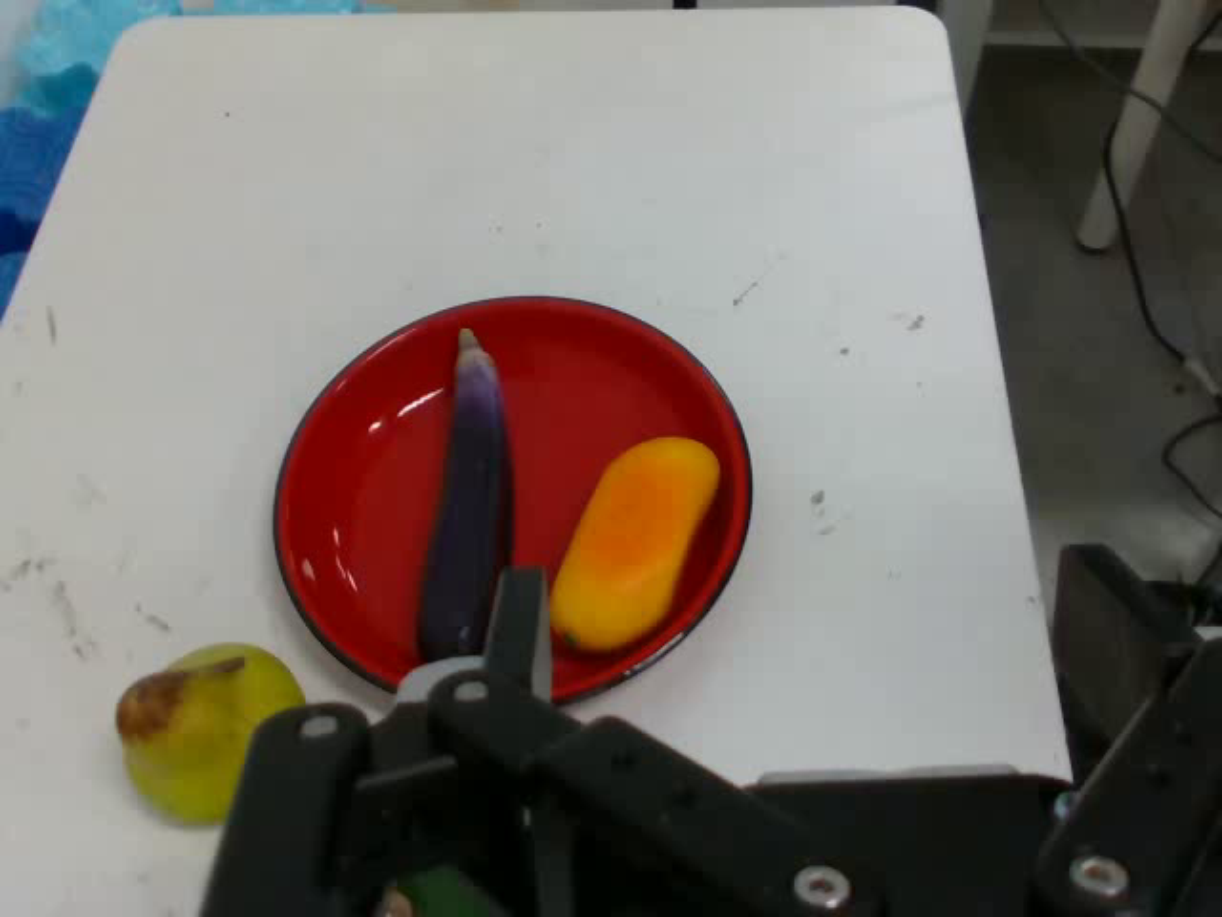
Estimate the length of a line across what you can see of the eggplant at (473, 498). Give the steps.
Physical size ~ 3.3 cm
Endpoints: (444, 494), (510, 504)
Apparent size = sqrt((510 - 444)**2 + (504 - 494)**2) = 67 px
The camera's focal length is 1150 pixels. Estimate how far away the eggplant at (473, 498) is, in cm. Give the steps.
Depth = focal length * physical size / apparent size = 1150 * 3.3 / 67 = 56.6 cm
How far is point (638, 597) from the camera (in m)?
0.531
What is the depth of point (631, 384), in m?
0.627
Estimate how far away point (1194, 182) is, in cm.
164.5
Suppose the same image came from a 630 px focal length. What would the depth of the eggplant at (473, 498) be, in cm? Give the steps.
Depth = focal length * physical size / apparent size = 630 * 3.3 / 67 = 31.0 cm
